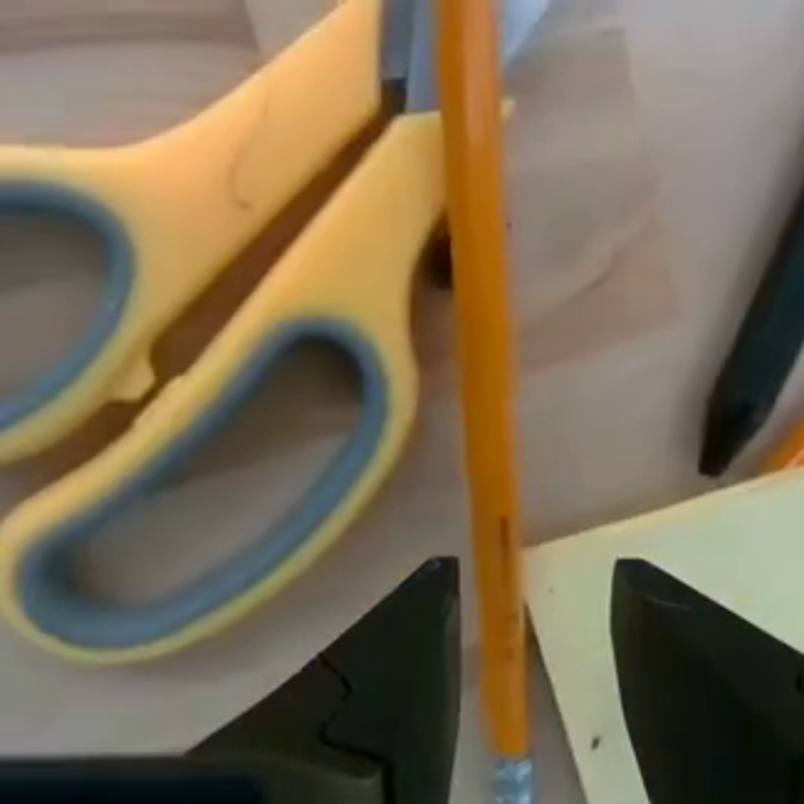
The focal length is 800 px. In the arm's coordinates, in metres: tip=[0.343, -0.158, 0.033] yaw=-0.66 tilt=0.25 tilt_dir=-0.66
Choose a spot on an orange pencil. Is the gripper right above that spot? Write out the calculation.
Orange pencil: at (481, 372)
Spot straight below the gripper: (506, 536)
Error right in the picture ≈ -0.003 m
Error up in the picture ≈ 0.027 m
Picture right, in the arm's axes = (cos(yaw), sin(yaw)) = (cos(-0.66), sin(-0.66)) = (0.790, -0.613)
Picture up, in the arm's axes = (-sin(yaw), cos(yaw)) = (0.613, 0.790)
Move = error right × picture right + error up × picture up = -0.003 × (0.790, -0.613) + 0.027 × (0.613, 0.790) = (0.014, 0.023) m
New position = tip + move = (0.343, -0.158) + (0.014, 0.023) = (0.357, -0.135) m
Distance to move = √(0.014² + 0.023²) = 0.027 m
Lined up (within 0.02 m)? 0.027 ≥ 0.02, so no
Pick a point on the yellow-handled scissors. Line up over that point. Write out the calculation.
Yellow-handled scissors: at (92, 372)
Spot straight below the gripper: (506, 536)
Error right in the picture ≈ -0.056 m
Error up in the picture ≈ 0.028 m
Picture right, in the arm's axes = (cos(yaw), sin(yaw)) = (cos(-0.66), sin(-0.66)) = (0.790, -0.613)
Picture up, in the arm's axes = (-sin(yaw), cos(yaw)) = (0.613, 0.790)
Move = error right × picture right + error up × picture up = -0.056 × (0.790, -0.613) + 0.028 × (0.613, 0.790) = (-0.027, 0.056) m
New position = tip + move = (0.343, -0.158) + (-0.027, 0.056) = (0.316, -0.102) m
Distance to move = √((-0.027)² + 0.056²) = 0.062 m
Lined up to begin with (within 0.02 m)? 0.062 ≥ 0.02, so no
